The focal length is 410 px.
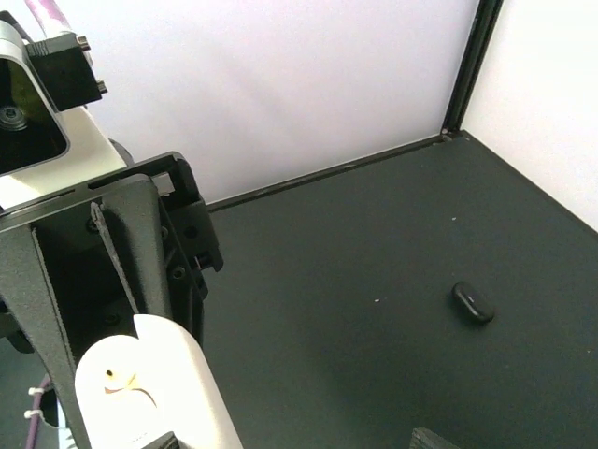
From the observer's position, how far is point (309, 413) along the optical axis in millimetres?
483

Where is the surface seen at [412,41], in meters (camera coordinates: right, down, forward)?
(0.208, -0.336, 0.747)

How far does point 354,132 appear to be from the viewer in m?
0.842

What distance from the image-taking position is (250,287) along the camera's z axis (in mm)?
608

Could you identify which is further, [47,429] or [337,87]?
[337,87]

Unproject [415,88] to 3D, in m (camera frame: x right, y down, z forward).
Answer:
(0.236, -0.277, 0.829)

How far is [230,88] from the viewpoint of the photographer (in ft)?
2.152

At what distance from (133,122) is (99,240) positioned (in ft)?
1.732

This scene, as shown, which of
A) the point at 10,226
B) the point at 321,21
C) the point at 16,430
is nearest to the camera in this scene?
the point at 10,226

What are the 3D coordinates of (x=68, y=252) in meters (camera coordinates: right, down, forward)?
(-0.088, 0.011, 0.151)

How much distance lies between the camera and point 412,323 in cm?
56.7

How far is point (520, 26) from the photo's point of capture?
712 millimetres

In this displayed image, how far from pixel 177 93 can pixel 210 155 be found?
13.6 centimetres

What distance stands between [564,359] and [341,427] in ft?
1.010

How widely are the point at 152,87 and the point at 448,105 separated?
630 mm

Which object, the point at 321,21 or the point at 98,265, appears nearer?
the point at 98,265

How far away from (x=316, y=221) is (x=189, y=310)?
54.9 cm

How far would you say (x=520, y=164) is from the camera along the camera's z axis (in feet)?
2.627

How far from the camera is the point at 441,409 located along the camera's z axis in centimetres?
48.8

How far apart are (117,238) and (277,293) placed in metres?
0.470

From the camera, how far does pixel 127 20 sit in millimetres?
525

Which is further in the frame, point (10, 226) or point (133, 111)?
point (133, 111)

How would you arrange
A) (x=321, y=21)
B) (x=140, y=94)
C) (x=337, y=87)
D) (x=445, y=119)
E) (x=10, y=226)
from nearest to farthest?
1. (x=10, y=226)
2. (x=140, y=94)
3. (x=321, y=21)
4. (x=337, y=87)
5. (x=445, y=119)
